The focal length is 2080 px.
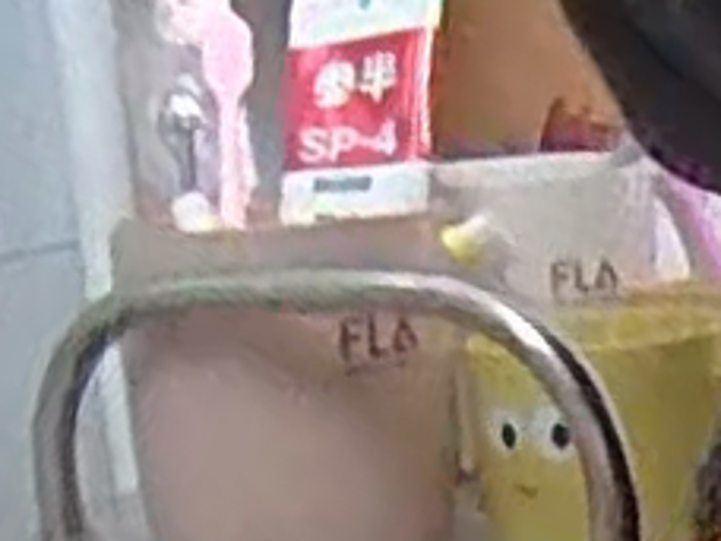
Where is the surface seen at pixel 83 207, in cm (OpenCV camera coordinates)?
(-8.3, -1.9, 63.4)

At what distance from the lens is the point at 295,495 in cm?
50.9

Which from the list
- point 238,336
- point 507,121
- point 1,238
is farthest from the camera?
point 507,121

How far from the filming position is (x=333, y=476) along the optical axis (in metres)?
0.514

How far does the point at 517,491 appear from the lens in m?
0.544

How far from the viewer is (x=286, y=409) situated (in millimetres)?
508

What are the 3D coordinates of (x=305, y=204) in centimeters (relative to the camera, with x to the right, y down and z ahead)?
(-1.5, -1.9, 58.7)

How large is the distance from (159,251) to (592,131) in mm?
320

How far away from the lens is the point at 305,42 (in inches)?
24.04

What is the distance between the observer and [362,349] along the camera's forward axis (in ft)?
1.706

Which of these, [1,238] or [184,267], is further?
[1,238]

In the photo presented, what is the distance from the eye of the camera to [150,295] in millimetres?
514

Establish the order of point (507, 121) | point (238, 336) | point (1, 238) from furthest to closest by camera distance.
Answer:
point (507, 121) > point (1, 238) > point (238, 336)

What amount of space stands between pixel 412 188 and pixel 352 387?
0.269 ft

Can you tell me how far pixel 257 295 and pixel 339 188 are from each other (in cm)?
8.1

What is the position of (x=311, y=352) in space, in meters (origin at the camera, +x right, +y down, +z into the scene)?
(-0.012, 0.020, 0.511)

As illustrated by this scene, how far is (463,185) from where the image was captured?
23.91 inches

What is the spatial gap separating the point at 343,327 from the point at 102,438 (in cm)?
7.9

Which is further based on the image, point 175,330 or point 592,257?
point 592,257

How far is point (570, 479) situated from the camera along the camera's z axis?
54.8 centimetres

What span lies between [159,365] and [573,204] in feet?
0.572

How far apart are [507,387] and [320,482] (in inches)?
2.39

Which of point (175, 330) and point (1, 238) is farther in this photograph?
point (1, 238)
